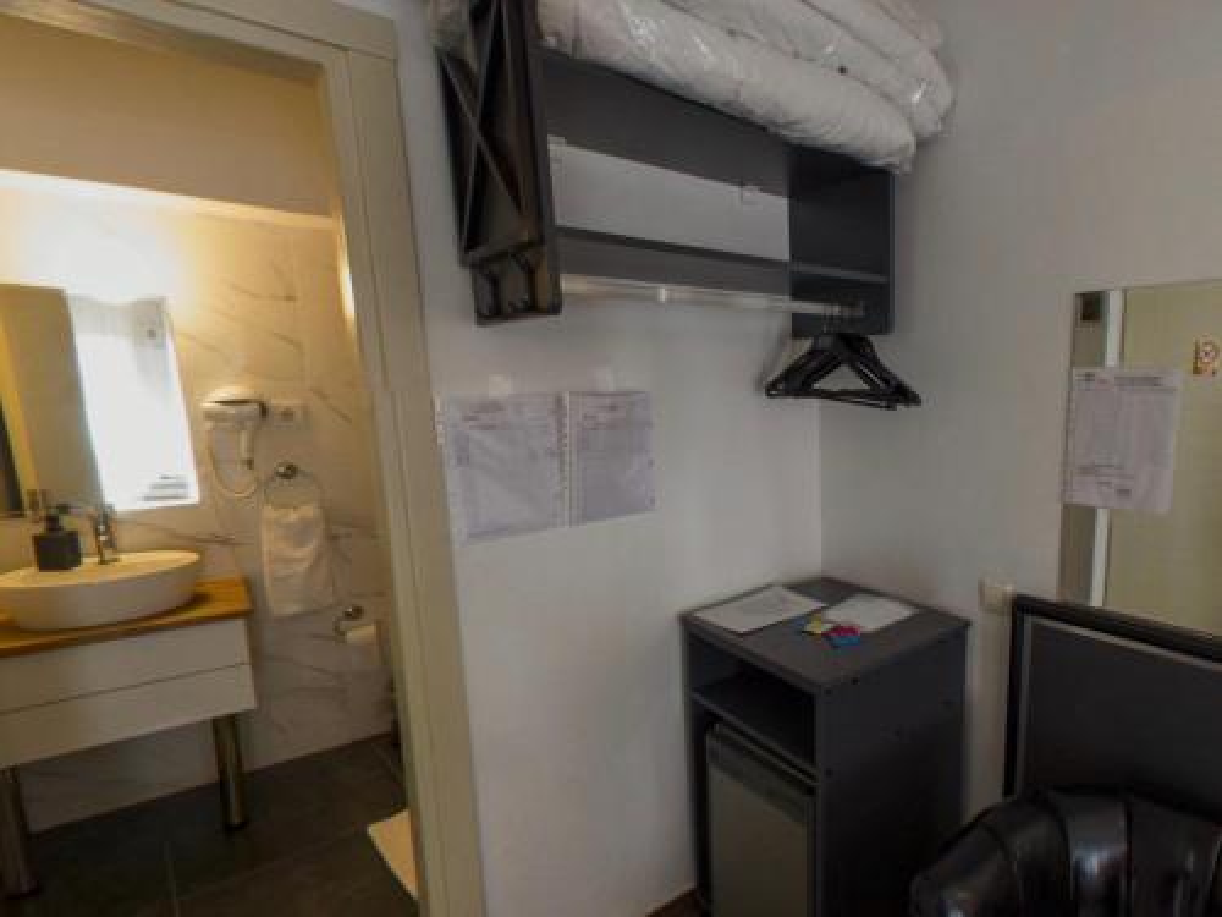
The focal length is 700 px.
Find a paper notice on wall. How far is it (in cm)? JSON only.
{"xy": [504, 465], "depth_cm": 151.7}
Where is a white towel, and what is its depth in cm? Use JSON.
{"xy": [296, 558], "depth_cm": 235.1}
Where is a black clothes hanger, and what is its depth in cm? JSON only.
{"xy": [849, 360], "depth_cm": 171.7}
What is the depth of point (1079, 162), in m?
1.469
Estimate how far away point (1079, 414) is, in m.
1.511
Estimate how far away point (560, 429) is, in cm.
158.2
